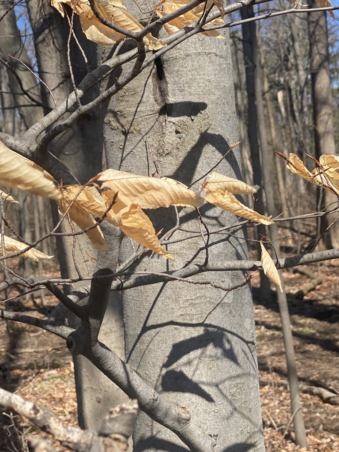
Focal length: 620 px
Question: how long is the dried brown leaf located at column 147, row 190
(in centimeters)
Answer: 9

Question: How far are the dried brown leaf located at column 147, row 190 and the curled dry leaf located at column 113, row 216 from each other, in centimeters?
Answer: 3

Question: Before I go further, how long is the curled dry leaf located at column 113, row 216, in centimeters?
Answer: 10

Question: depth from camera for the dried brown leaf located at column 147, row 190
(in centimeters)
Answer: 50

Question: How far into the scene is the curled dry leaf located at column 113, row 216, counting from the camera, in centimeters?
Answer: 50

